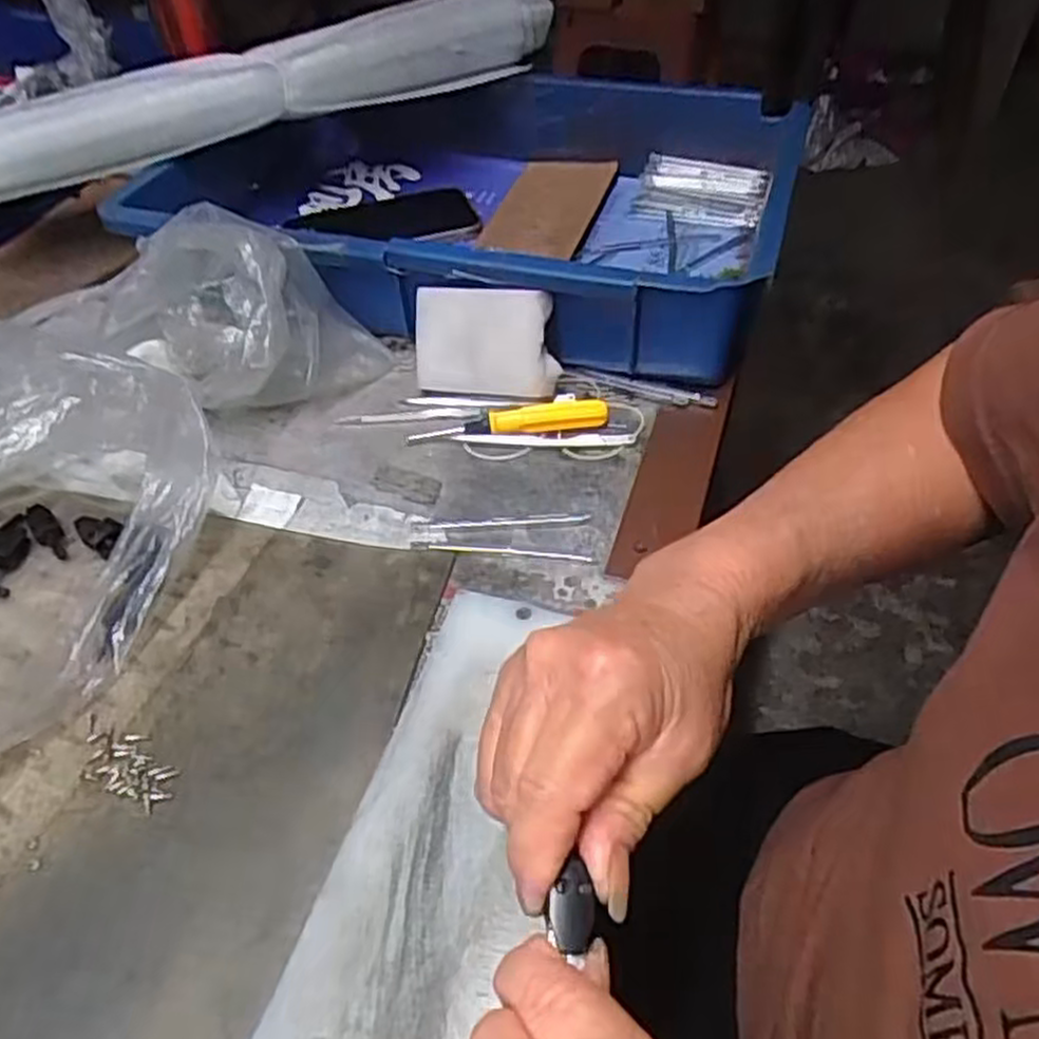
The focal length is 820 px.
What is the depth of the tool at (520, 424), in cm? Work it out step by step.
Opposite edges: (411, 436), (609, 418)
Physical size across the view ≈ 11.6 cm
Size in pixels = √((609 − 411)² + (436 − 418)²) = 199 px
Depth = focal length × physical size / size in pixels = 820 × 11.6 / 199 = 47.8 cm
